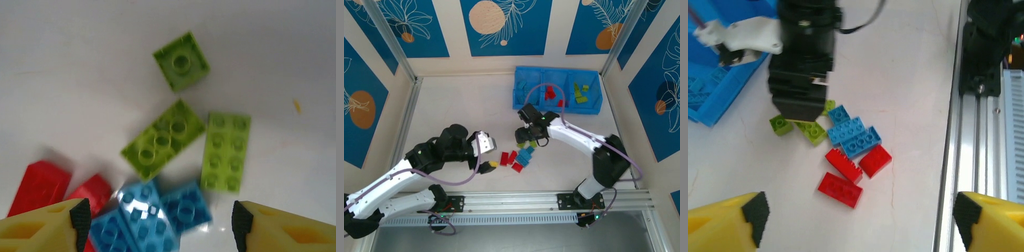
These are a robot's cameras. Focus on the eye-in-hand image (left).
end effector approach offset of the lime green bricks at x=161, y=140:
8 cm
